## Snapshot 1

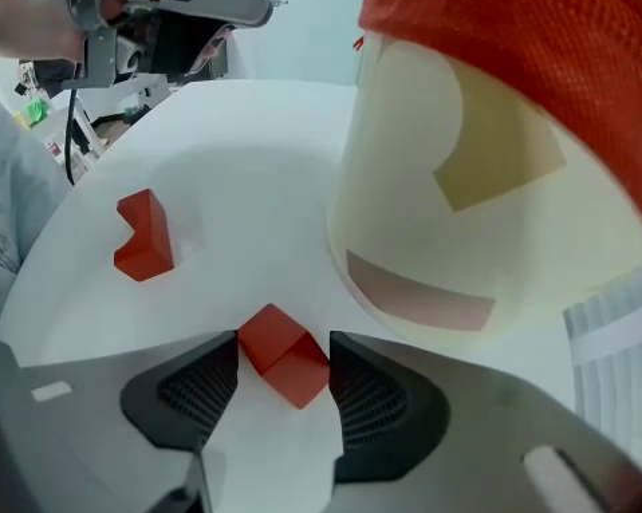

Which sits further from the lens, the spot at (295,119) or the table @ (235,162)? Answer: spot at (295,119)
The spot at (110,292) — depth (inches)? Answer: 4.0
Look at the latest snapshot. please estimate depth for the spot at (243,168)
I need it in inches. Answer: 7.0
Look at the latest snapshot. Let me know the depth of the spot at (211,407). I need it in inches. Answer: 2.8
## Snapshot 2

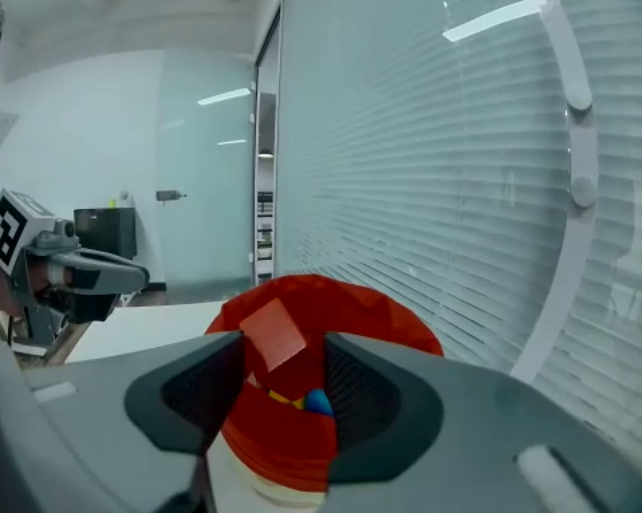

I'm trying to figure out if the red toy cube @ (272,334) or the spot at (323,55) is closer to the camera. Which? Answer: red toy cube @ (272,334)
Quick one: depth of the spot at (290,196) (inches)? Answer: 34.3
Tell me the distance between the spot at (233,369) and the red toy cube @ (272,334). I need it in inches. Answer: 1.2
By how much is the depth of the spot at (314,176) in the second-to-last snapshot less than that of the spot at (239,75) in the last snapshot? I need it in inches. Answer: 44.6
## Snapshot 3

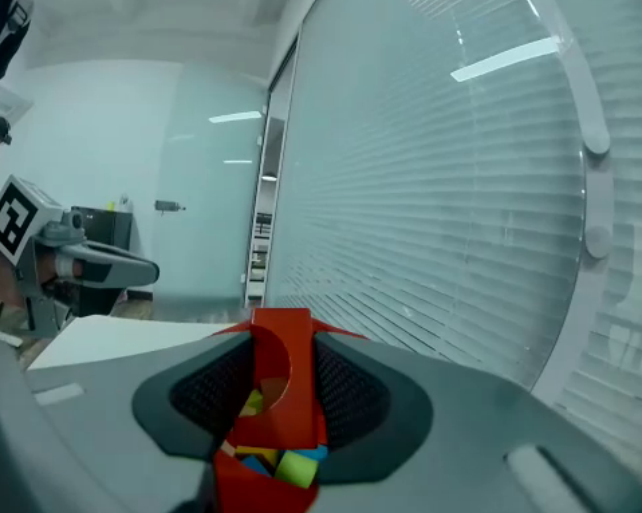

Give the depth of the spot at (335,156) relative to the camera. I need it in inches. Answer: 22.1
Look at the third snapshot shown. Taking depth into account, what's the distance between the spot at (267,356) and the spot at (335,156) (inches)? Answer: 22.9
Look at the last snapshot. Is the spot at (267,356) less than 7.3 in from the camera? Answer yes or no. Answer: yes
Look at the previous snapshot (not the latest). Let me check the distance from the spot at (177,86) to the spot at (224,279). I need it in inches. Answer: 71.8
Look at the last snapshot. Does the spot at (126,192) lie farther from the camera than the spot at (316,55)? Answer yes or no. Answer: yes
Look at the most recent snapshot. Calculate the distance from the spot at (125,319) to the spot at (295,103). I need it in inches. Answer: 44.6
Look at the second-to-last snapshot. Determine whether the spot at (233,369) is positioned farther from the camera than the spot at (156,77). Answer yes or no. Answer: no
